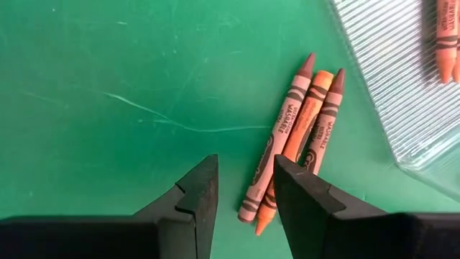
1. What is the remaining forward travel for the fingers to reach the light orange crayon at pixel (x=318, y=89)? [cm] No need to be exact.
Roughly 2 centimeters ahead of the tips.
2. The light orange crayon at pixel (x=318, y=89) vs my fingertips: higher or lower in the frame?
In the frame, the light orange crayon at pixel (x=318, y=89) appears higher than the fingertips.
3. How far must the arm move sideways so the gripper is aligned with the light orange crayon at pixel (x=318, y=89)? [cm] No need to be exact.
Roughly 4 centimeters to the right.
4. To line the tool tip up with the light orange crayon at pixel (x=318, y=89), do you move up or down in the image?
In the picture, up.
